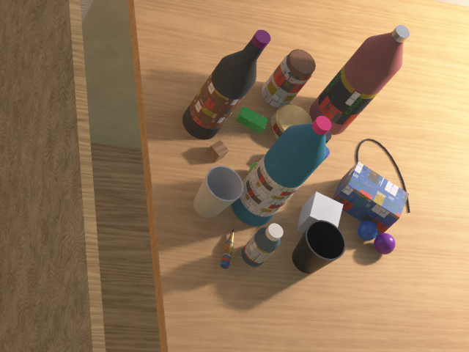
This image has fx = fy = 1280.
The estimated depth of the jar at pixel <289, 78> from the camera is 2.54 m.
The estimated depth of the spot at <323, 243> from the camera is 2.46 m.
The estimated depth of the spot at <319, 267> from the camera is 2.42 m.
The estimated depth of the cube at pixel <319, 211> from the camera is 2.46 m.
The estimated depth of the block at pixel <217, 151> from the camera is 2.48 m.
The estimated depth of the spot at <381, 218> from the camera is 2.54 m.
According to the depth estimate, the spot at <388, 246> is 2.52 m from the camera.
